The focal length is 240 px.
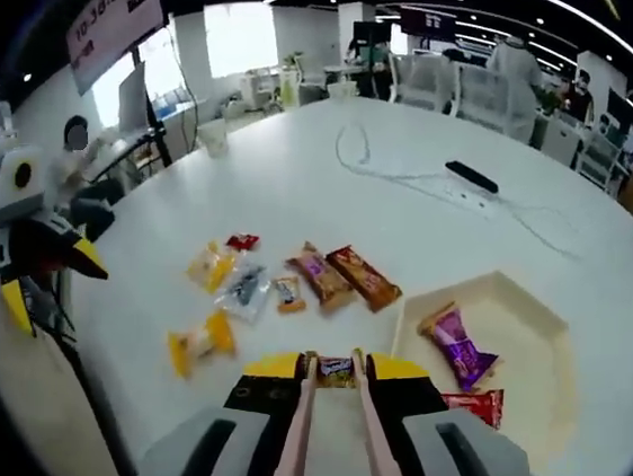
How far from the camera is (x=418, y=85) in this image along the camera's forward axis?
4.986 feet

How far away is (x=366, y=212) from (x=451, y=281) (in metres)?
0.149

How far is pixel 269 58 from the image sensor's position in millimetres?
4057

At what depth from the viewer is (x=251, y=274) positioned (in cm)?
25.3

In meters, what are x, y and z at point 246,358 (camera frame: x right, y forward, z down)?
(-0.067, 0.193, 0.109)

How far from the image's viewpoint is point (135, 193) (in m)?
0.488

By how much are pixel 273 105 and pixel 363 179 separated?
441.2 cm

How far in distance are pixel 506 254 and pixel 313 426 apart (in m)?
0.302

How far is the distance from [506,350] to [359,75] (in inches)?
164.15

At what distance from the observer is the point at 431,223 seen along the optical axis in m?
0.298

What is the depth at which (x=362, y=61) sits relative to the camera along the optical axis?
10.106 ft

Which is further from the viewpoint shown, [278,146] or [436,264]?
[278,146]

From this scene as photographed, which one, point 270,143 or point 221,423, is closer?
point 221,423

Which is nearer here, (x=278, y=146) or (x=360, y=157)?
(x=360, y=157)

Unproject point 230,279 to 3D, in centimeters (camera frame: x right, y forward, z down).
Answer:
(-9.4, 24.4, 4.4)

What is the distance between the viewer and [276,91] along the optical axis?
372.7cm

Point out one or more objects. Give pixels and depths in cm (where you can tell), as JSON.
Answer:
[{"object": "purple packet", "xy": [458, 345], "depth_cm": 15.5}, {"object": "cream container", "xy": [535, 336]}, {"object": "small wrapped candy", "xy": [335, 369], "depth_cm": 12.0}, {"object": "white tabletop", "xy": [310, 178], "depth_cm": 40.8}, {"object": "red packet", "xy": [470, 404], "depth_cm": 12.3}]

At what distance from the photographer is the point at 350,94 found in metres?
0.857
